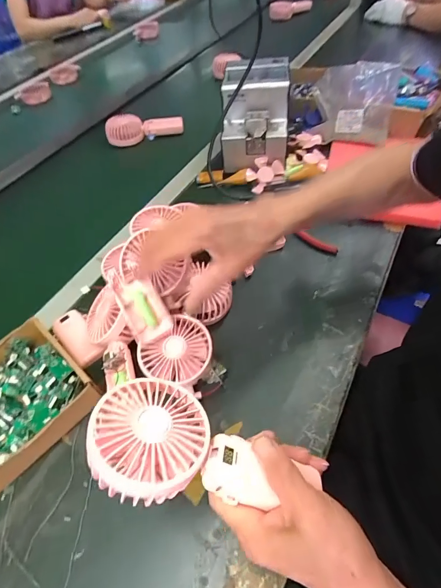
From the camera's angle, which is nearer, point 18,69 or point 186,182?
point 186,182

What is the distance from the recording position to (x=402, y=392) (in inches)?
17.56

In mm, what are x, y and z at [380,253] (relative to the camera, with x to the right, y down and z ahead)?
(252, -63, 540)

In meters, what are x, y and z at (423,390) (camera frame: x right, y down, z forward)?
(0.260, 0.124, 0.437)

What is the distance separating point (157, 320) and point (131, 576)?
250 mm

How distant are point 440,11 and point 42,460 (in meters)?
1.418

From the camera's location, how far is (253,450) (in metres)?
0.265

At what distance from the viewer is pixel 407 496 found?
1.298 feet

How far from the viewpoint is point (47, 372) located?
0.424 m

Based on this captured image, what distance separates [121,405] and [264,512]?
0.431 ft

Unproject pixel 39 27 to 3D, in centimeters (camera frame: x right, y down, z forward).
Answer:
(-67.9, -100.0, 128.5)

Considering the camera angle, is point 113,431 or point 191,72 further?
point 191,72

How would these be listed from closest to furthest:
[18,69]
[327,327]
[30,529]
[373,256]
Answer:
[30,529] → [327,327] → [373,256] → [18,69]

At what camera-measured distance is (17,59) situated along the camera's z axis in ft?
3.998

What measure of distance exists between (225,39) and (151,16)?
0.335 meters

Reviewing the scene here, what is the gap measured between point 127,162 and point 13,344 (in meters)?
0.689

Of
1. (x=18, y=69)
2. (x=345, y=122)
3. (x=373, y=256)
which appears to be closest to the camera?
(x=373, y=256)

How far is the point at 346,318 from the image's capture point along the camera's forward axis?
0.466 meters

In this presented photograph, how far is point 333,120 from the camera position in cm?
70.4

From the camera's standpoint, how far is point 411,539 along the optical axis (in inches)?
14.51

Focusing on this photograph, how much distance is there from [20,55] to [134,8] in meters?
0.469

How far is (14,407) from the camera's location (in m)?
0.414

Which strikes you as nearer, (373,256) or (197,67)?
(373,256)
